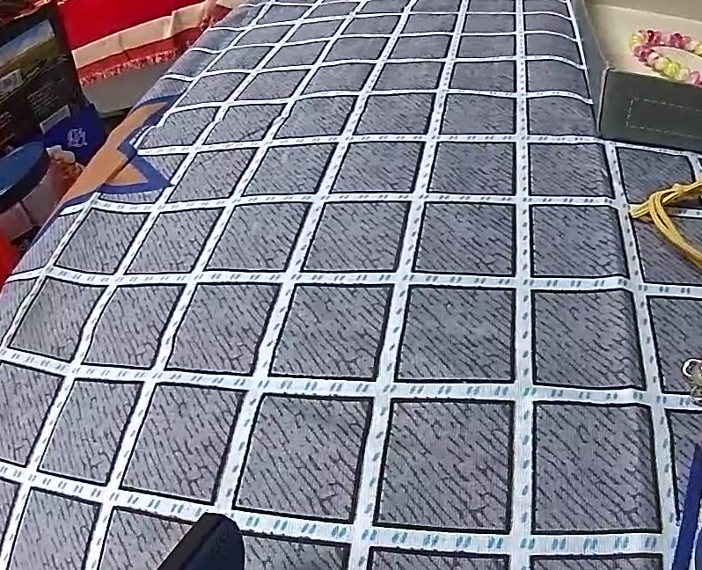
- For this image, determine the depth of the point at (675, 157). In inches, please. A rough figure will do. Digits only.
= 8
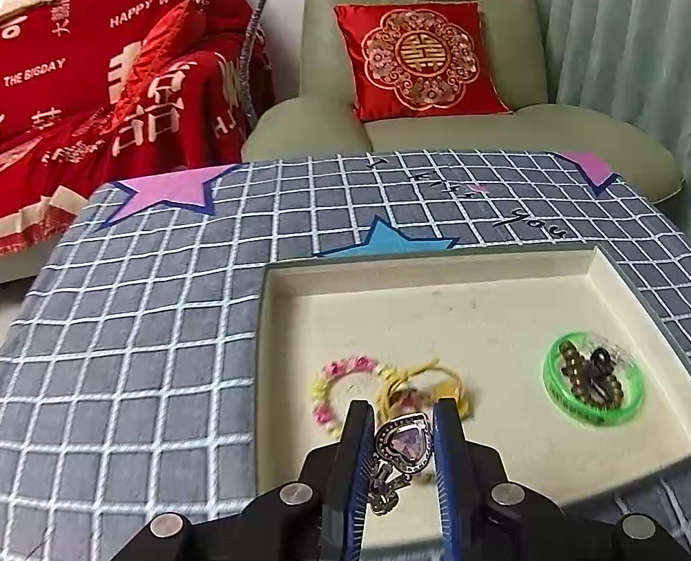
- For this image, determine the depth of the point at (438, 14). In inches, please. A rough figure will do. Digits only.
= 39
